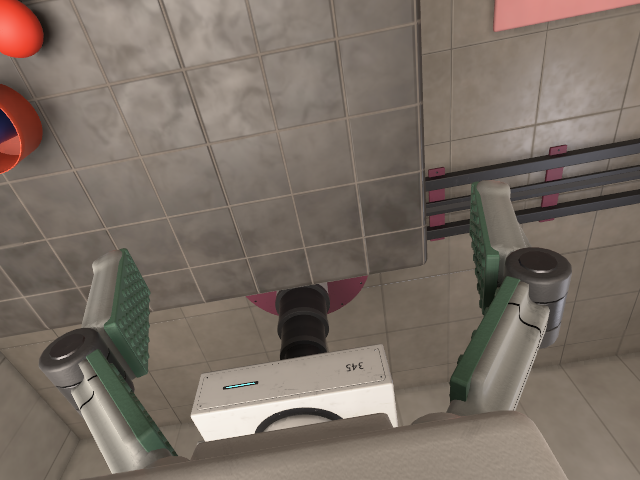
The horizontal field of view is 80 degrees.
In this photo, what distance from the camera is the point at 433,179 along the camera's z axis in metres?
1.394

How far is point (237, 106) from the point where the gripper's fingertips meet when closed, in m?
0.359

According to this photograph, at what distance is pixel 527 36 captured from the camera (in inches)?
47.01

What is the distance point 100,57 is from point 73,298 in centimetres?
37.5

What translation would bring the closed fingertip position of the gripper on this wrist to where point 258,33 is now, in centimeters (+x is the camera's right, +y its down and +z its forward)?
(-6.1, -23.0, 26.6)

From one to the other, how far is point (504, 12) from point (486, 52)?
0.113 meters

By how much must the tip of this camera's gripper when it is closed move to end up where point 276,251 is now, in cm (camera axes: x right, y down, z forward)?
(-5.9, 1.8, 41.9)

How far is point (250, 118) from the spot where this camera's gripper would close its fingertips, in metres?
0.357

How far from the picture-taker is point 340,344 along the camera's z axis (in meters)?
1.872

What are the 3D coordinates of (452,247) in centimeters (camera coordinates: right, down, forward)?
(55.9, 3.2, 160.2)

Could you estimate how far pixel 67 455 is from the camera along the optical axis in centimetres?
205.8

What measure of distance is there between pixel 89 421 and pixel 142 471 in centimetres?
4.6

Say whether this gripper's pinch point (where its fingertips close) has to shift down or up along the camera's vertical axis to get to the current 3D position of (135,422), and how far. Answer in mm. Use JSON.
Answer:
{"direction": "down", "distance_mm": 40}

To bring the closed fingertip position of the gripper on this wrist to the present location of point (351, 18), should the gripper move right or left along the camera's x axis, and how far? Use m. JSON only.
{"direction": "right", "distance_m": 0.042}

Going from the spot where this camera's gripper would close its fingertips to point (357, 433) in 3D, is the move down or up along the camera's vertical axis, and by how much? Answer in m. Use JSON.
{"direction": "down", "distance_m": 0.031}

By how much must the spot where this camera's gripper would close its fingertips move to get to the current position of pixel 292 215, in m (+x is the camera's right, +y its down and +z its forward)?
(-0.032, -0.035, 0.389)

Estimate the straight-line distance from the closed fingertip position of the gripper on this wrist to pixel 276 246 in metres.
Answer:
0.419

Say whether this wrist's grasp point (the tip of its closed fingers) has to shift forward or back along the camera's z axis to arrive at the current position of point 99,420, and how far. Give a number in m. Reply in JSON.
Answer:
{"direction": "back", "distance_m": 0.065}

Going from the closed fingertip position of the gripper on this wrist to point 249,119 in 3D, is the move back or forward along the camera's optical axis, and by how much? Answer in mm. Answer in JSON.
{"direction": "forward", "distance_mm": 315}

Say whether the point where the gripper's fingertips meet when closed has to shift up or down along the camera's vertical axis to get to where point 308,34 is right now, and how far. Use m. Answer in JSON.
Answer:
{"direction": "up", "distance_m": 0.231}
